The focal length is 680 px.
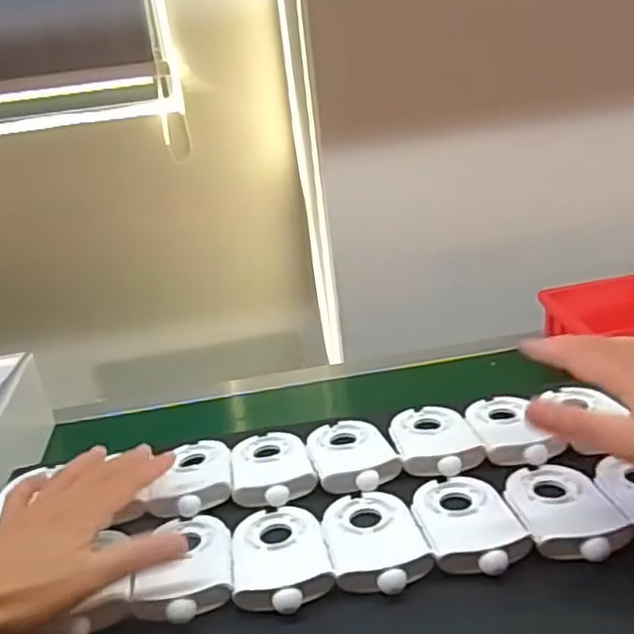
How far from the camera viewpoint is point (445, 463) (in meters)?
0.47

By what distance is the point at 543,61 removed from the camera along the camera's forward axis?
4.297 feet

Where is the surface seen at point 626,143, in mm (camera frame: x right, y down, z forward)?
(610, -341, 1336)

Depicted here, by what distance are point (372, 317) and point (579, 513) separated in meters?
0.96

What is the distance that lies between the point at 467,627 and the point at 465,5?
1206 mm

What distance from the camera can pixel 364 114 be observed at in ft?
4.44

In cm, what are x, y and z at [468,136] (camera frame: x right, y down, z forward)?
(30.6, -36.5, 137.1)

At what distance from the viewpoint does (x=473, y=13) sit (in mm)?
1283

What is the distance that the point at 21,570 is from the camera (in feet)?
1.16

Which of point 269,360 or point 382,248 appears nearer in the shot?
point 382,248

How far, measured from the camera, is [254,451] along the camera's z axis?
51.8cm

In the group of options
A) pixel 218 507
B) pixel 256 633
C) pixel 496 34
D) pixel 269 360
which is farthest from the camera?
pixel 269 360

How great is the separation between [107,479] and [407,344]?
1.04m

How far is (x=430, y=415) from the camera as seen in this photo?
53.8 cm

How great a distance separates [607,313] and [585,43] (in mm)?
608

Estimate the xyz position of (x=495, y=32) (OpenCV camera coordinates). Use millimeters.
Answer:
(340, -542, 1293)

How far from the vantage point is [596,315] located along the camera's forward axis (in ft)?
3.15

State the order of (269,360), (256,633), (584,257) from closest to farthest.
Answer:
(256,633) → (584,257) → (269,360)

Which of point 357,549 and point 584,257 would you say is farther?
point 584,257

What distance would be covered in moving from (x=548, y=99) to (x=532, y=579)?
3.831 feet

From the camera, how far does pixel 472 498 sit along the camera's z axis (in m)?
0.44

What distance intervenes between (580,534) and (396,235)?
1022 mm

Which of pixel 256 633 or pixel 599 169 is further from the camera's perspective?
pixel 599 169
